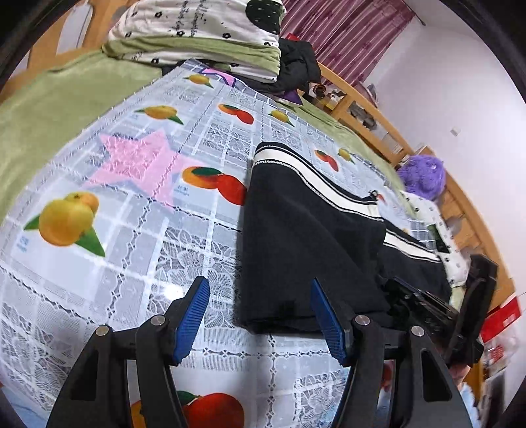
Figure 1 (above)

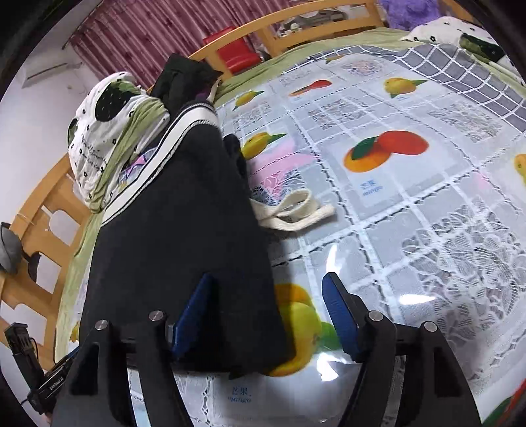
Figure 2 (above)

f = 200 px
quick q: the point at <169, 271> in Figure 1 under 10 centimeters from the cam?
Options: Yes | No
No
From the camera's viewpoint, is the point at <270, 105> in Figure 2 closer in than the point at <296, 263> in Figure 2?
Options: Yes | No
No
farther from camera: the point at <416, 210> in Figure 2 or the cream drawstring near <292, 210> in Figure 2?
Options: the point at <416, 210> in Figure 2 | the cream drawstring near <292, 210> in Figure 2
the cream drawstring near <292, 210> in Figure 2
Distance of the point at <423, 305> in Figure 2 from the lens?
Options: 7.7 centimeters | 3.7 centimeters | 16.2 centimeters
7.7 centimeters
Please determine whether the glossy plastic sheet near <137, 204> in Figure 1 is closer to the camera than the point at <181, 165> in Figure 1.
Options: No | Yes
Yes
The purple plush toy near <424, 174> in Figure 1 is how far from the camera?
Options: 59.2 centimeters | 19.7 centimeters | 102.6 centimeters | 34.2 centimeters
102.6 centimeters
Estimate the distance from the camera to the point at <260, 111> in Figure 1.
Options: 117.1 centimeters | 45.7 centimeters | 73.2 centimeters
45.7 centimeters
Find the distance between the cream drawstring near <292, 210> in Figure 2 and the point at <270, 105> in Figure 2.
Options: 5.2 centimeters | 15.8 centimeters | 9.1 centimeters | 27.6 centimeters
27.6 centimeters
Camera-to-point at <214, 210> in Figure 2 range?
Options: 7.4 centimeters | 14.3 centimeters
14.3 centimeters
